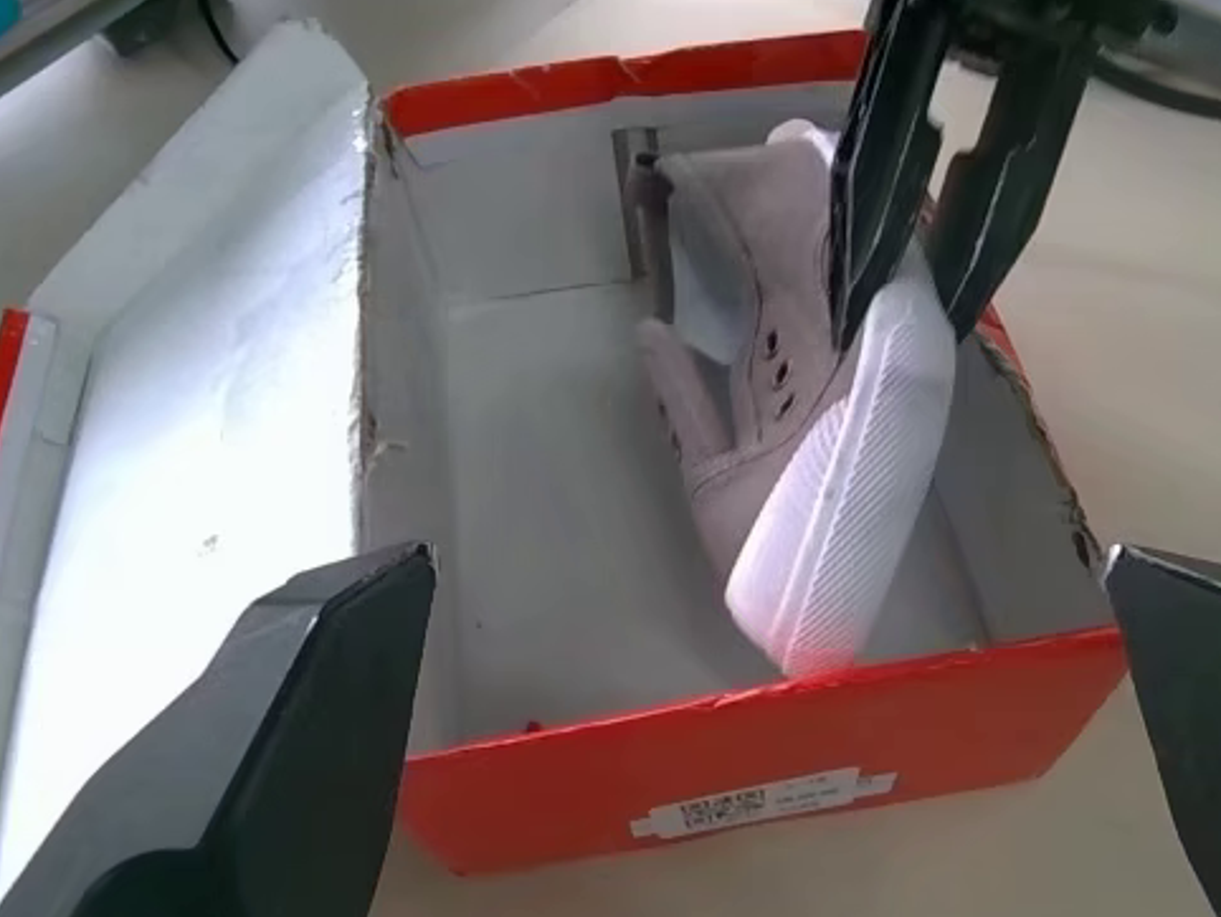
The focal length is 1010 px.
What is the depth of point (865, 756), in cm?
20.2
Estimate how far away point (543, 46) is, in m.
0.408
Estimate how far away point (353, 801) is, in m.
0.080
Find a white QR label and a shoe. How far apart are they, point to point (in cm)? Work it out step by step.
White QR label: at (839, 786), depth ≈ 21.5 cm
Shoe: at (806, 444), depth ≈ 19.6 cm
Offset across the image ≈ 7.3 cm
Depth offset = 21.5 - 19.6 = 1.9 cm
Straight-line distance = sqrt(offset across the image^2 + depth offset^2) = sqrt(7.3^2 + 1.9^2) = 7.5 cm
